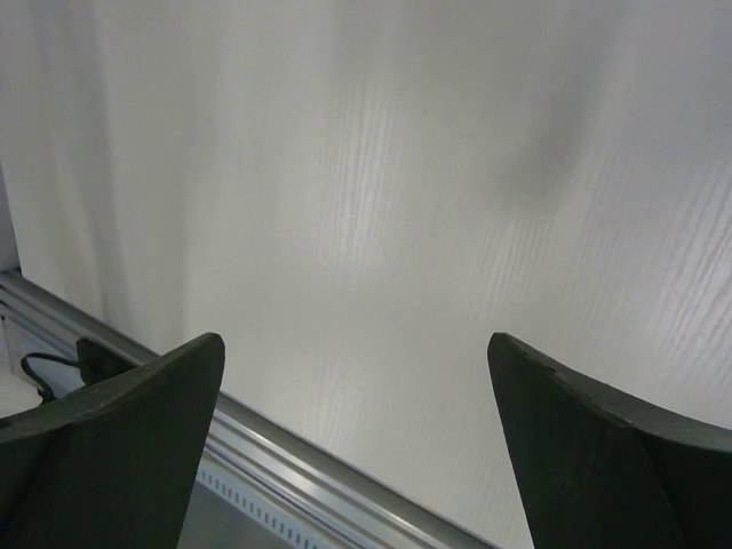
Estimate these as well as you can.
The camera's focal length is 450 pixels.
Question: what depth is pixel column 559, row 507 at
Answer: 9.7cm

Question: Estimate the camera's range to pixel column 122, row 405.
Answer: 8.6cm

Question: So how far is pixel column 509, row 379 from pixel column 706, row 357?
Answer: 18.4cm

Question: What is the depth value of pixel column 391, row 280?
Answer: 32.4cm

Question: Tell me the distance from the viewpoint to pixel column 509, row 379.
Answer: 13.1cm

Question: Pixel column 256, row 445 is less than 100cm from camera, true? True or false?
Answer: True

